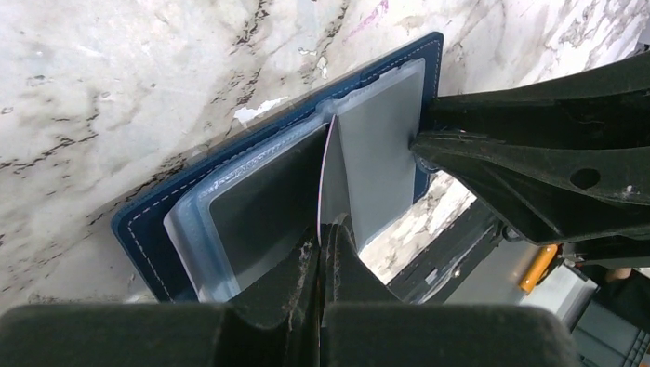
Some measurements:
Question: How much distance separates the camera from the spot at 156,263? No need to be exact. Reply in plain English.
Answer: It's about 127 mm away.

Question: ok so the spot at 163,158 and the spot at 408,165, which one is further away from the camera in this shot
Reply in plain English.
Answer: The spot at 408,165 is the farther one.

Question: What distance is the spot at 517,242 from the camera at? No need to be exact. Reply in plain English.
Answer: It's 548 mm away.

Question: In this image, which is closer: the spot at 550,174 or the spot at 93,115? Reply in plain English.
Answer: The nearer one is the spot at 93,115.

